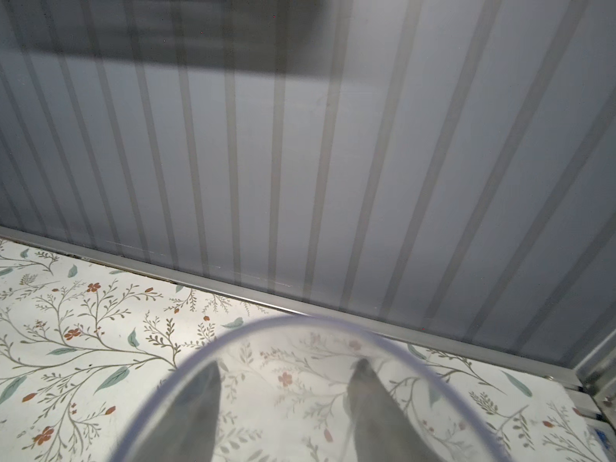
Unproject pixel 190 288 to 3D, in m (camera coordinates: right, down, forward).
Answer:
(-0.176, 0.080, 0.372)

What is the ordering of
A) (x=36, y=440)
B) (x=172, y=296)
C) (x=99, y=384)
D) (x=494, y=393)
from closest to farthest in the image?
(x=36, y=440) → (x=99, y=384) → (x=494, y=393) → (x=172, y=296)

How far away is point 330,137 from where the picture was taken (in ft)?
0.925

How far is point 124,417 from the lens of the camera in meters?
0.233

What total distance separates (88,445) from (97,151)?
332 millimetres

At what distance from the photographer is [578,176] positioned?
26.3 cm

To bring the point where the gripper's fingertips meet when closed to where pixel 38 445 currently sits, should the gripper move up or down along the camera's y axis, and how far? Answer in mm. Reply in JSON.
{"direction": "down", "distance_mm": 126}

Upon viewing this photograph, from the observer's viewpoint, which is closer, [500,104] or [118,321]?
[500,104]

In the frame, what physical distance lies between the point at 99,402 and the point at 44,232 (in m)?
0.399

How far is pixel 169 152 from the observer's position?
0.325m

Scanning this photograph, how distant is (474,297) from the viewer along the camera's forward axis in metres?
0.346

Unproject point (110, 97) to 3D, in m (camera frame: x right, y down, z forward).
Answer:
(-0.251, -0.159, 0.303)

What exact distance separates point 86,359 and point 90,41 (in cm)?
34.2

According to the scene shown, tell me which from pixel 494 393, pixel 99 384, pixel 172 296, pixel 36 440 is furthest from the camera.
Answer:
pixel 172 296

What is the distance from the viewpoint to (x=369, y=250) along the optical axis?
34.1 cm

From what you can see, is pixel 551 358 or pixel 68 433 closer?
pixel 68 433

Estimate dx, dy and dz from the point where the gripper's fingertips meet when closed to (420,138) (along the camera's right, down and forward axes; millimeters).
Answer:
(121, -136, 173)

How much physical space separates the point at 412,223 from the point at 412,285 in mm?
87

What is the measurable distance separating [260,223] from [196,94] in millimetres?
165

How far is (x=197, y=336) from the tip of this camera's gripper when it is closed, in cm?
26.2

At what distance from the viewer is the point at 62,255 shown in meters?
0.395

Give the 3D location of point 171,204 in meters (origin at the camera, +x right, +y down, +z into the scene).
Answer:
(-0.203, -0.037, 0.365)

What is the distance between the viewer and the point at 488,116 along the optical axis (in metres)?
0.250

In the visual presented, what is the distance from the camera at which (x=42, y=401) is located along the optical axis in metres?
0.232

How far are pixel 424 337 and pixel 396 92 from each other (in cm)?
28.8

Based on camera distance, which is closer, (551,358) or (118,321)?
(118,321)

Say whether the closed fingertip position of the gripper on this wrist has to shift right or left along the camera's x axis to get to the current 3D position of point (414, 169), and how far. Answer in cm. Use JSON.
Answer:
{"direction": "right", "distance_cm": 12.1}
